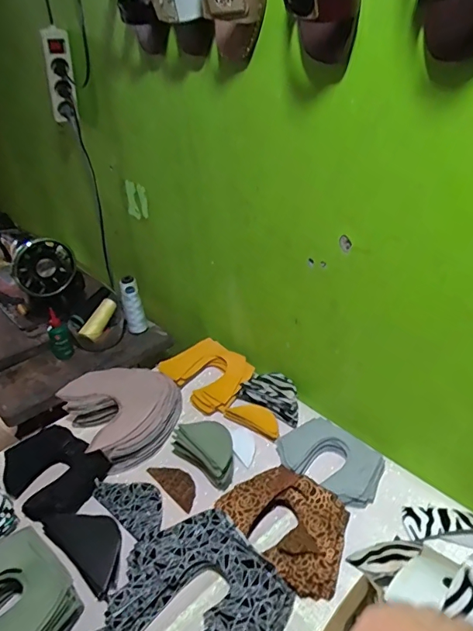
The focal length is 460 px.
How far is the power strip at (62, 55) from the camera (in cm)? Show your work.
Edge pixels: (51, 25), (66, 122)
Physical span ≈ 20.9 cm
Apparent span = √((66 - 51)² + (122 - 25)²) = 98 px
Distance = focal length · physical span / apparent span = 460 · 20.9 / 98 = 98.1 cm
